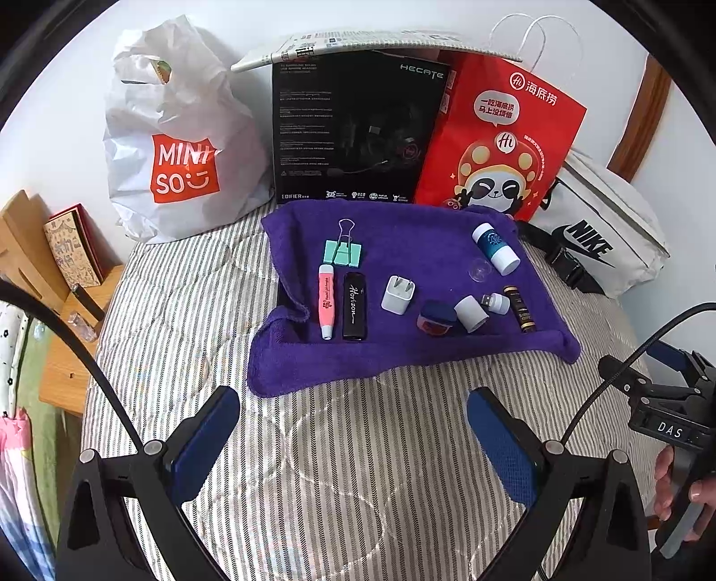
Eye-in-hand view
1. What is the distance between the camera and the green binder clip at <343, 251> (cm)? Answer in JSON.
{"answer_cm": 31.3}
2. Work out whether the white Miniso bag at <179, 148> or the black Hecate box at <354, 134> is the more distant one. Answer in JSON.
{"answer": "black Hecate box"}
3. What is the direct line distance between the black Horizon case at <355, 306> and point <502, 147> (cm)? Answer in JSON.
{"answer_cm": 30.8}
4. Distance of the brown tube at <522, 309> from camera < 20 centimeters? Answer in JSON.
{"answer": false}
